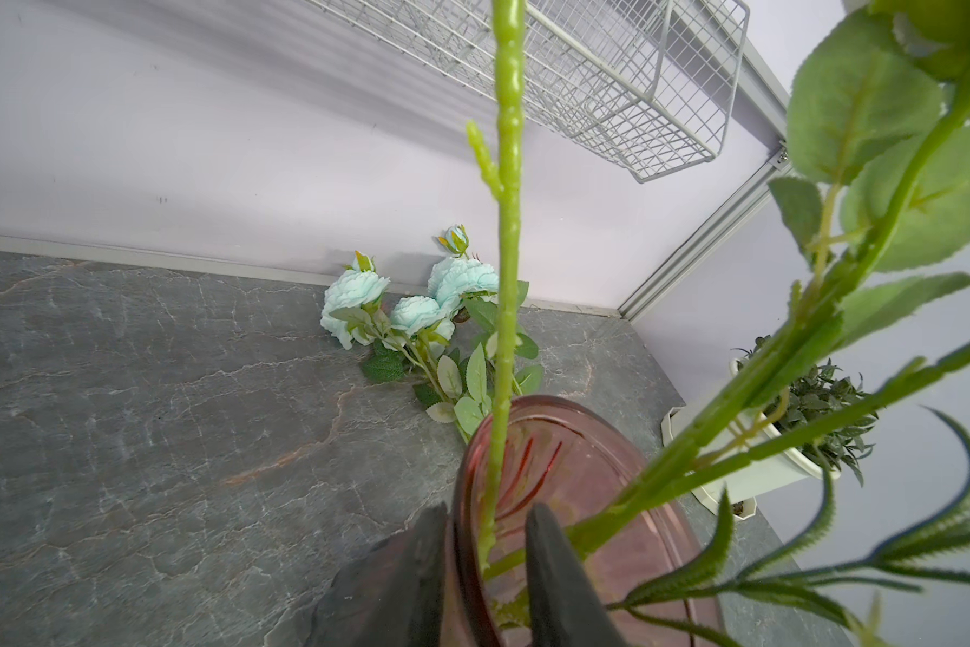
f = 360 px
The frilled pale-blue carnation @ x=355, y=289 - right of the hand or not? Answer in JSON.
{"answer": false}
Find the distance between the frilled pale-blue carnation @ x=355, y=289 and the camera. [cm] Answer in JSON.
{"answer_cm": 33.9}
